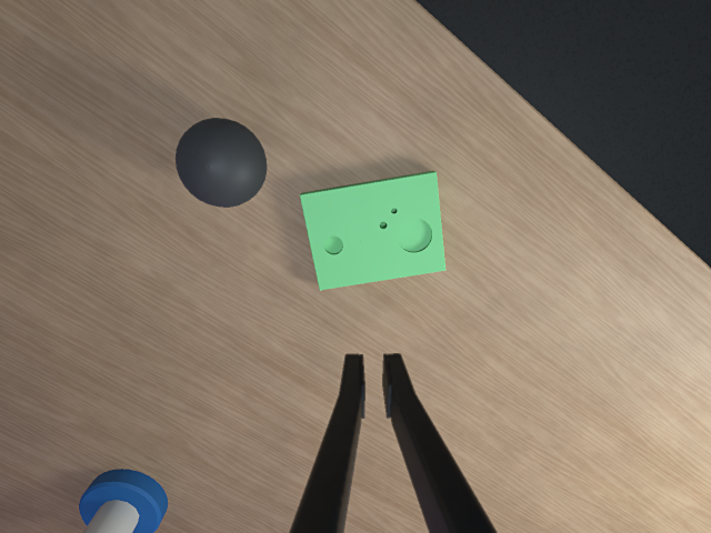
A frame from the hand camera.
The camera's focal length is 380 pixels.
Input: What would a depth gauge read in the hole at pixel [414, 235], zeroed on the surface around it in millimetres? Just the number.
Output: 4
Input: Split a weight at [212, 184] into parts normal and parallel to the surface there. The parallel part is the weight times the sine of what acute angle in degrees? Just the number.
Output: 23
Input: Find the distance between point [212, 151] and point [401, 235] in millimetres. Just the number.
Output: 167
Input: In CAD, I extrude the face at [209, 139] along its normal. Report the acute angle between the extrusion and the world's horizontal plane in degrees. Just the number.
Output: 56
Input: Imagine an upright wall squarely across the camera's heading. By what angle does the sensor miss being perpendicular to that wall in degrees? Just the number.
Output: 18
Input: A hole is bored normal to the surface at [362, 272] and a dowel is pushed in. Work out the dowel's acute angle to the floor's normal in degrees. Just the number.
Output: 0
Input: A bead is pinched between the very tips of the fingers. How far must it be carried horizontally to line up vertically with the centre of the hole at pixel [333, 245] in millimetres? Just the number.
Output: 24
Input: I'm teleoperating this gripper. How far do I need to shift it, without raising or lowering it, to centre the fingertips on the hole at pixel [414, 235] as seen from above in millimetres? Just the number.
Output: 48
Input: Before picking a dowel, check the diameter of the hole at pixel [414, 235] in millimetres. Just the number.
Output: 31
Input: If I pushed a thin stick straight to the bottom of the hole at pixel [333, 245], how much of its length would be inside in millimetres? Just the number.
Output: 5
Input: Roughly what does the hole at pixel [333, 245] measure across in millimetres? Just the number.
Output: 17
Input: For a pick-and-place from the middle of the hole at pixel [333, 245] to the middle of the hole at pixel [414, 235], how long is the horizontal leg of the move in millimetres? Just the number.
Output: 72
